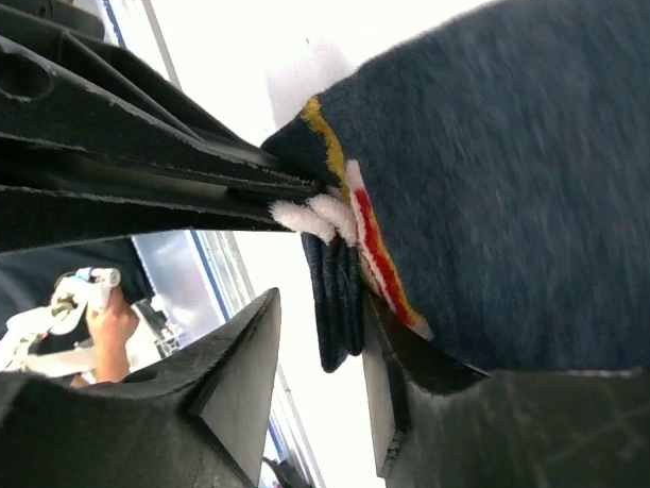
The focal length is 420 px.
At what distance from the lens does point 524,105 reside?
3.09 inches

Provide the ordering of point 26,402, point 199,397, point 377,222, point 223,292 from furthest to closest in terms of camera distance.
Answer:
point 223,292 → point 377,222 → point 199,397 → point 26,402

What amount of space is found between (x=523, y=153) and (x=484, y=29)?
25mm

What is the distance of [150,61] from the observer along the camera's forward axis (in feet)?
0.85

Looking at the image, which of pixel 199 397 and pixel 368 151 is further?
pixel 368 151

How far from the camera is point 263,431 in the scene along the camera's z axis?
12.2 centimetres

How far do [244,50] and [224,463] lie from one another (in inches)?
5.71

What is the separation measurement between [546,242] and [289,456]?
0.34 m

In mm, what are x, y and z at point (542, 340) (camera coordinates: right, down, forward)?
(50, 22, 95)

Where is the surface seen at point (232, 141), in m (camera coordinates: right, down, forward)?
(-0.029, -0.032, 0.131)

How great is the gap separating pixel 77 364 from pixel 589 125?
123.5 centimetres

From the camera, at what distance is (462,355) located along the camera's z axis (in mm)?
115

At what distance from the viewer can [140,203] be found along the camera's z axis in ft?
0.34

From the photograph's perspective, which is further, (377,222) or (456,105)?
(377,222)

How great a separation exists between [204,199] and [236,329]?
0.04 m

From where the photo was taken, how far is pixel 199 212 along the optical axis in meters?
0.11

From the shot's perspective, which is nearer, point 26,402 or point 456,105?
point 26,402

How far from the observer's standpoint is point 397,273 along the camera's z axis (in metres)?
0.12

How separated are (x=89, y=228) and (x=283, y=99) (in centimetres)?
8.4

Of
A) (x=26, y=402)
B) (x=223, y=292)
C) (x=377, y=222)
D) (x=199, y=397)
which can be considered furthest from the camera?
(x=223, y=292)

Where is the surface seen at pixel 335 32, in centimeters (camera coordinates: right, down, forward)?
(0.3, -5.9, 11.7)

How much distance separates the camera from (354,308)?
0.14m

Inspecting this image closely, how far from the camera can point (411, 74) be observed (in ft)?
0.31
